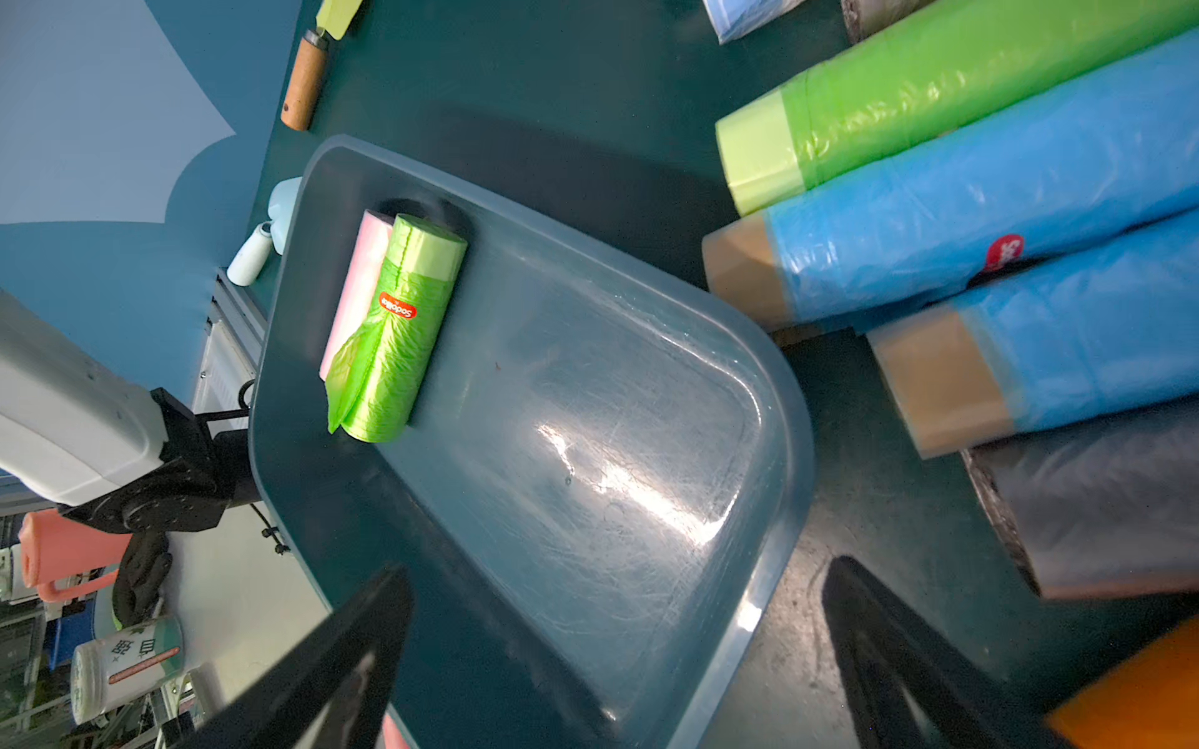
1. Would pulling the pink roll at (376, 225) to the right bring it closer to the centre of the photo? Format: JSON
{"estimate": "yes"}
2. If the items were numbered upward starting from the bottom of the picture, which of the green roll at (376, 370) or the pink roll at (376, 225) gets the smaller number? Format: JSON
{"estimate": "the green roll"}
